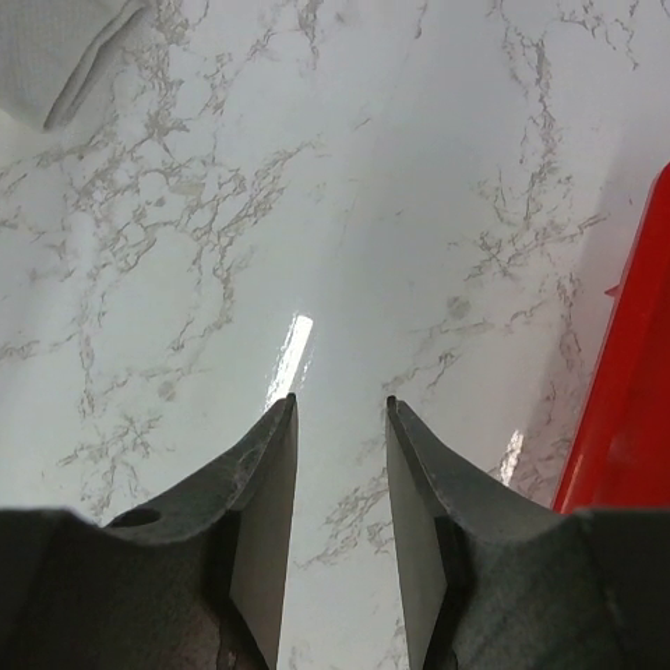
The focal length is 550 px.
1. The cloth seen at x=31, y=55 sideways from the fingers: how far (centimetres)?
Roughly 20 cm to the left.
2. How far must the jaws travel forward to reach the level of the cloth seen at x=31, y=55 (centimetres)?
That'd be 29 cm.
